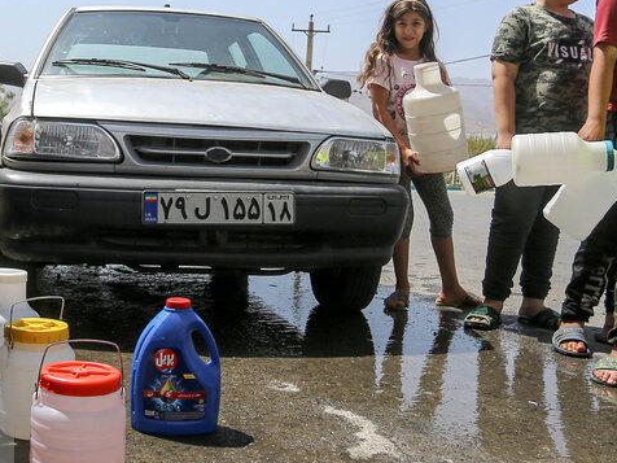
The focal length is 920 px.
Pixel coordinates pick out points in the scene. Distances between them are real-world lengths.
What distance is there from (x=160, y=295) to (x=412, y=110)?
174 cm

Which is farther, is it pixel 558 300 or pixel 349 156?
pixel 558 300

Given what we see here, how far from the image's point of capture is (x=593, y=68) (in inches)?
158

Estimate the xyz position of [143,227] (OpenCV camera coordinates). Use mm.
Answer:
(-668, -15, 3689)

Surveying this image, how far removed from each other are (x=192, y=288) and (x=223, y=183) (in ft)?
6.01

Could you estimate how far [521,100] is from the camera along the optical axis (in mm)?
4696

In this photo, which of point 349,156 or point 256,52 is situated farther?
point 256,52

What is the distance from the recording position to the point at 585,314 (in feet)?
14.5

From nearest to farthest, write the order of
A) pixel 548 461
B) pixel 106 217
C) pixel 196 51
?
pixel 548 461
pixel 106 217
pixel 196 51

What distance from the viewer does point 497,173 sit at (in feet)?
13.9

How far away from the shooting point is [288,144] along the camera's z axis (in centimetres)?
399

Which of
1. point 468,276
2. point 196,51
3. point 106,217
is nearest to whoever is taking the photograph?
point 106,217

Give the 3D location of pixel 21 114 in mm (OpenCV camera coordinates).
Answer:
(-1221, -496, 3816)

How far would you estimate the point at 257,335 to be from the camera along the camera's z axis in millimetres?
4287

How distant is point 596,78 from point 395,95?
1.39 meters

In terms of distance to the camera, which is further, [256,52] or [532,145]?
[256,52]

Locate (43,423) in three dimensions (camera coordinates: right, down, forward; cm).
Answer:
(-69, 50, 236)

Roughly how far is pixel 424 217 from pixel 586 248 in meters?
7.80

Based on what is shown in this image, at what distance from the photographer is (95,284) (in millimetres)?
5424

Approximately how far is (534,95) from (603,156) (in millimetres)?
779

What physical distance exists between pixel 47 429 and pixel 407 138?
329cm

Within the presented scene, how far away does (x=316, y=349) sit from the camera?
407 centimetres

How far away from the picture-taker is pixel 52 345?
2.62 m
